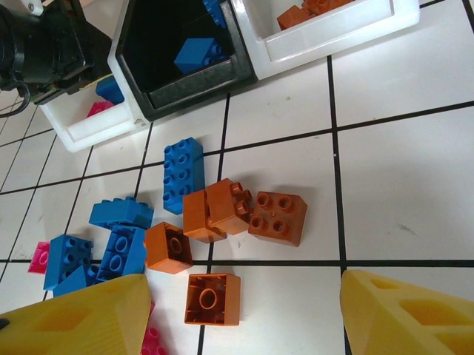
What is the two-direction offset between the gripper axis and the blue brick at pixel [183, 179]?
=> left 0.048 m, then down 0.037 m
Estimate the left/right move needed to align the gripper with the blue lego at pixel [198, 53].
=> left 0.041 m
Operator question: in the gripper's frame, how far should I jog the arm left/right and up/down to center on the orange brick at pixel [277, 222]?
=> right 0.024 m, then down 0.037 m
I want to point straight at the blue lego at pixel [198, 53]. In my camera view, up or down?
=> up
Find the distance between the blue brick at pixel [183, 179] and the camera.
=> around 0.246 m
